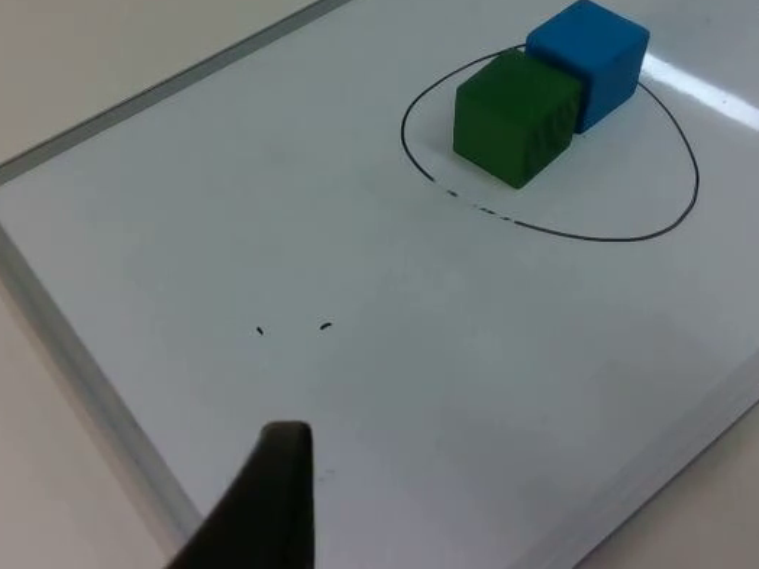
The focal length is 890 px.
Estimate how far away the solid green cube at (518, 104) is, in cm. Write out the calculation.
Real size ~ 6.6 cm
Edges: (487, 171), (539, 62)
Apparent size = sqrt((539 - 487)**2 + (171 - 62)**2) = 121 px
Depth = focal length * real size / apparent size = 890 * 6.6 / 121 = 48.5 cm
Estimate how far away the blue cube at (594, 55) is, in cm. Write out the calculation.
Real size ~ 6.5 cm
Edges: (565, 9), (624, 100)
Apparent size = sqrt((624 - 565)**2 + (100 - 9)**2) = 108 px
Depth = focal length * real size / apparent size = 890 * 6.5 / 108 = 53.6 cm
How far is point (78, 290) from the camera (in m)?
0.489
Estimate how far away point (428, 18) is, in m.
0.619
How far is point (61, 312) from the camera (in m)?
0.480
